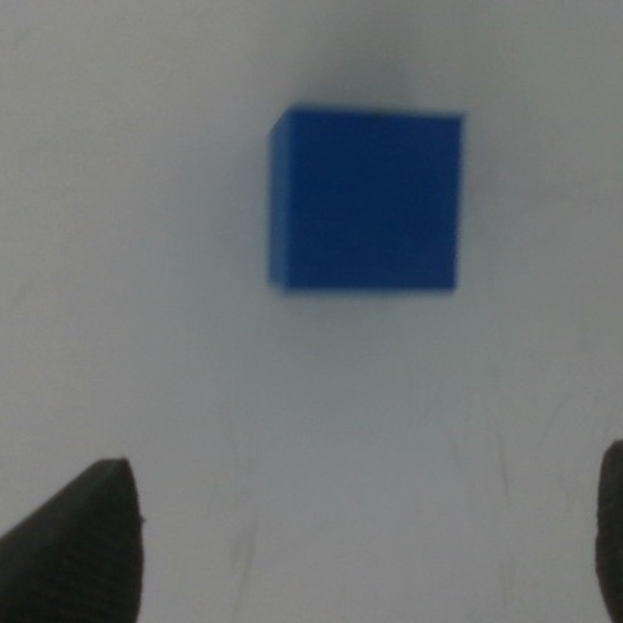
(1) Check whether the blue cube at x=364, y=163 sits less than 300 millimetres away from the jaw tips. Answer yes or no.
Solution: Yes.
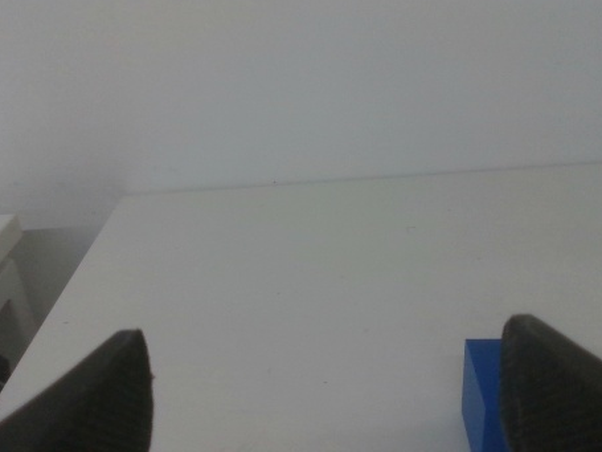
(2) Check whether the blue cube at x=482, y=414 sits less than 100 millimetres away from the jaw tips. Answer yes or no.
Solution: No.
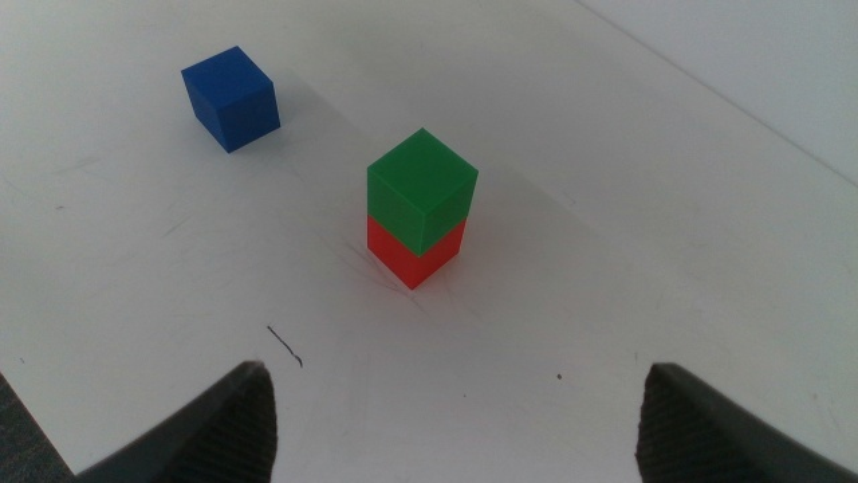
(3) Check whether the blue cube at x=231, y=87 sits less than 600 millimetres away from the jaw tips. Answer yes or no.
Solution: Yes.
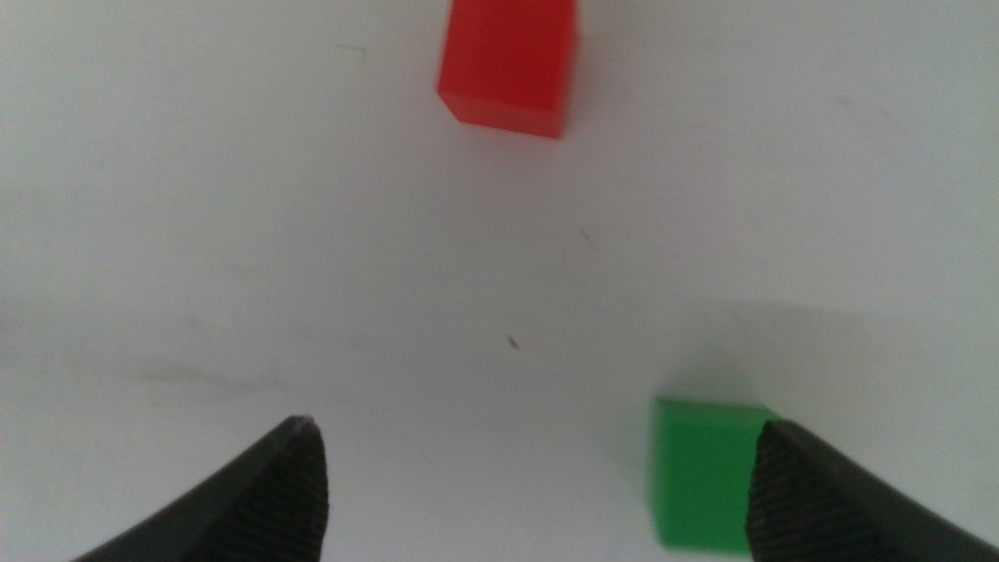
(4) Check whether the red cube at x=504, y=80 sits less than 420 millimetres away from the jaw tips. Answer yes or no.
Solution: Yes.
